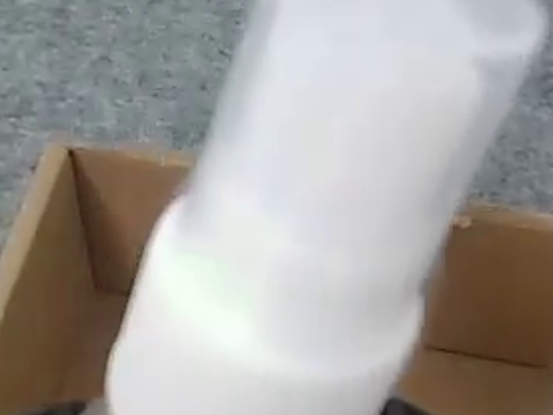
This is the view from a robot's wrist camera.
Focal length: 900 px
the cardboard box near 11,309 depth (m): 0.166
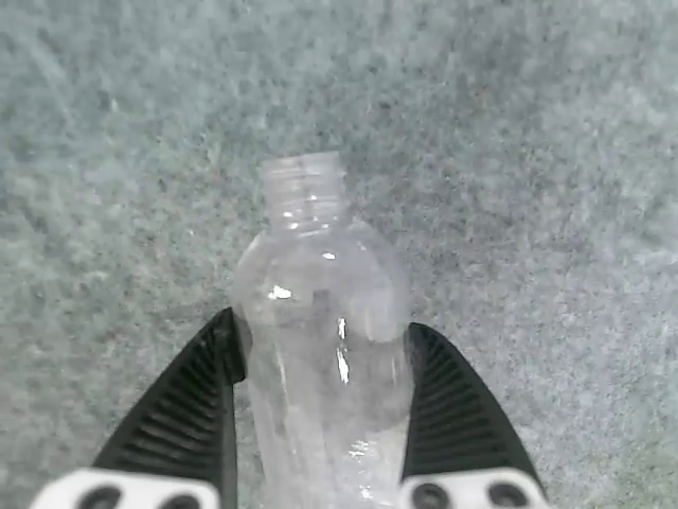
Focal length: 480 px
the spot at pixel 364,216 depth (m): 0.152
